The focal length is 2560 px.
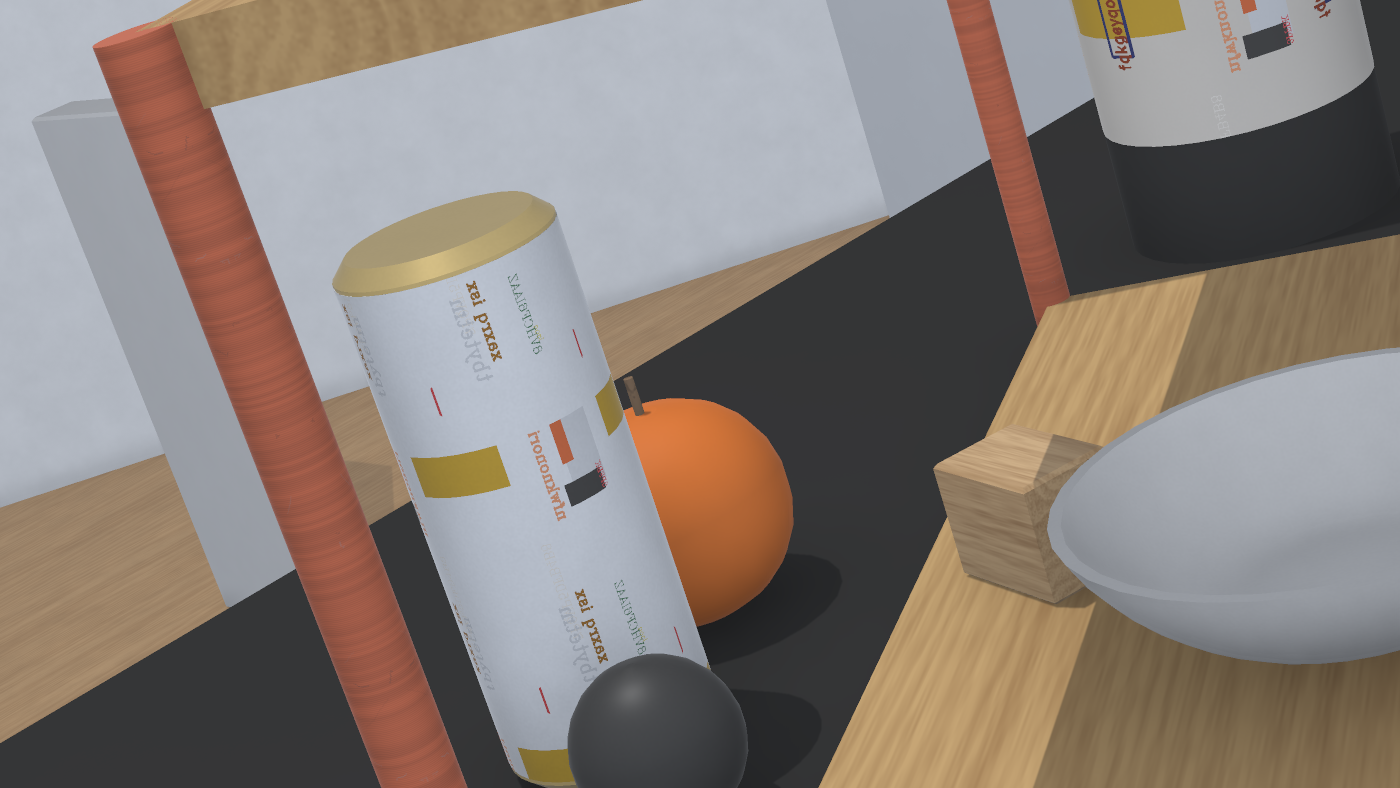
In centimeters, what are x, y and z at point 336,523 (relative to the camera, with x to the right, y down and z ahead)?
(-5.3, 1.9, 37.0)

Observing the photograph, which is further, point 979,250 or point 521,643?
point 979,250

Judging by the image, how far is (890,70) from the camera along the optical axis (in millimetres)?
2282

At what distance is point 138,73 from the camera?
0.348 metres

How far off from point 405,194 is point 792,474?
10.930 feet

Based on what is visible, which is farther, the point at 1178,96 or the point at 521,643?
the point at 1178,96

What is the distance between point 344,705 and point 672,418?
0.124 meters

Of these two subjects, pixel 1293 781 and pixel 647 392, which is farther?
pixel 647 392

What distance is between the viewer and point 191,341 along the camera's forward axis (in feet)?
10.124

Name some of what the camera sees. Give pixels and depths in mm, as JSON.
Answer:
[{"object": "block", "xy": [1011, 508], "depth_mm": 584}]

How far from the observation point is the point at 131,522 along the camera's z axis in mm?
3822

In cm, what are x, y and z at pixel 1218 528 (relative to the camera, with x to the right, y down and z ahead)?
(11.7, 3.0, 57.6)

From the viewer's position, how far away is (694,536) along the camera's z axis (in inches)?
25.10

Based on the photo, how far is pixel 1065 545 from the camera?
538 millimetres

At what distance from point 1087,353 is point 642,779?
242mm

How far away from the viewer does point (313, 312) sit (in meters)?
4.068

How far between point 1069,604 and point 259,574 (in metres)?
2.730

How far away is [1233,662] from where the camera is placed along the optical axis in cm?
53.6
